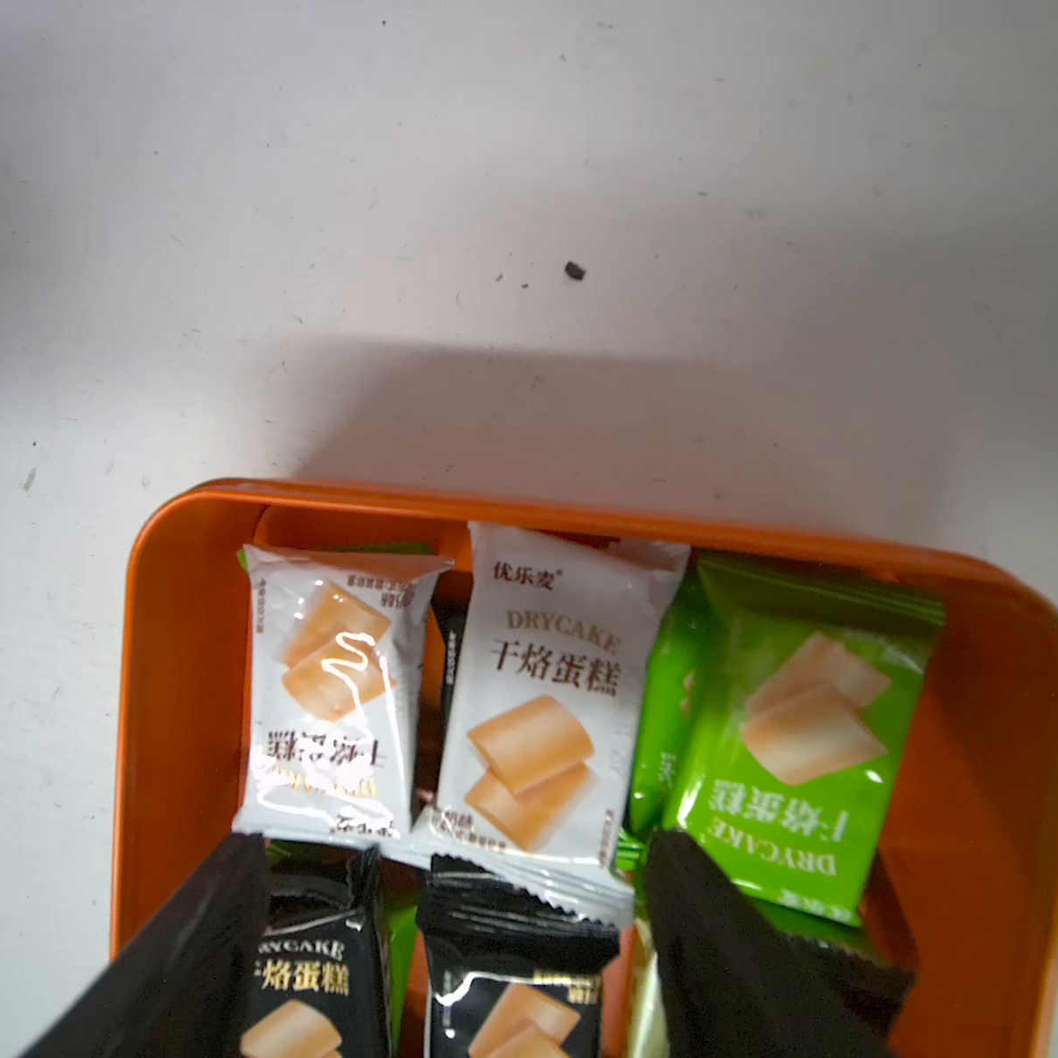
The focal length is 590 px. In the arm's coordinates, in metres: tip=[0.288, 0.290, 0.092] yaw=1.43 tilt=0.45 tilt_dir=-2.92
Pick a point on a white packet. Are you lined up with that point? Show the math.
White packet: at (339, 607)
Where the gripper would land: (484, 749)
Error right in the picture ≈ -0.034 m
Error up in the picture ≈ 0.029 m
Picture right, in the arm's axes = (cos(yaw), sin(yaw)) = (cos(1.43), sin(1.43)) = (0.140, 0.990)
Picture up, in the arm's axes = (-sin(yaw), cos(yaw)) = (-0.990, 0.140)
Move = error right × picture right + error up × picture up = -0.034 × (0.140, 0.990) + 0.029 × (-0.990, 0.140) = (-0.033, -0.030) m
Target = tip + move = (0.288, 0.290) + (-0.033, -0.030) = (0.255, 0.260) m
Distance to move = √((-0.033)² + (-0.030)²) = 0.045 m
Lined up (within 0.02 m)? 0.045 ≥ 0.02, so no
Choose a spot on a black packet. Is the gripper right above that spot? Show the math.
Black packet: at (516, 960)
Where the gripper would land: (484, 749)
Error right in the picture ≈ 0.008 m
Error up in the picture ≈ -0.049 m
Picture right, in the arm's axes = (cos(yaw), sin(yaw)) = (cos(1.43), sin(1.43)) = (0.140, 0.990)
Picture up, in the arm's axes = (-sin(yaw), cos(yaw)) = (-0.990, 0.140)
Move = error right × picture right + error up × picture up = 0.008 × (0.140, 0.990) + (-0.049) × (-0.990, 0.140) = (0.050, 0.001) m
Target = tip + move = (0.288, 0.290) + (0.050, 0.001) = (0.338, 0.291) m
Distance to move = √(0.050² + 0.001²) = 0.050 m
Lined up (within 0.02 m)? 0.050 ≥ 0.02, so no
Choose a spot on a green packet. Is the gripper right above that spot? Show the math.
Green packet: at (815, 659)
Where the gripper would land: (484, 749)
Error right in the picture ≈ 0.072 m
Error up in the picture ≈ 0.022 m
Picture right, in the arm's axes = (cos(yaw), sin(yaw)) = (cos(1.43), sin(1.43)) = (0.140, 0.990)
Picture up, in the arm's axes = (-sin(yaw), cos(yaw)) = (-0.990, 0.140)
Move = error right × picture right + error up × picture up = 0.072 × (0.140, 0.990) + 0.022 × (-0.990, 0.140) = (-0.012, 0.074) m
Target = tip + move = (0.288, 0.290) + (-0.012, 0.074) = (0.276, 0.364) m
Distance to move = √((-0.012)² + 0.074²) = 0.075 m
Lined up (within 0.02 m)? 0.075 ≥ 0.02, so no
